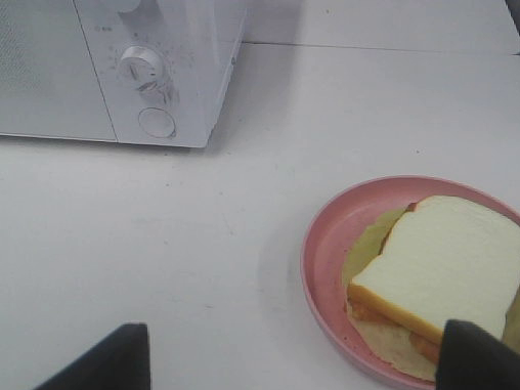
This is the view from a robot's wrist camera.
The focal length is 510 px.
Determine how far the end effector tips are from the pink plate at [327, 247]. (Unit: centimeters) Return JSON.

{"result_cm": 32.8}

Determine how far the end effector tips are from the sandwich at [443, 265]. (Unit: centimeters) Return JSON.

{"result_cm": 28.6}

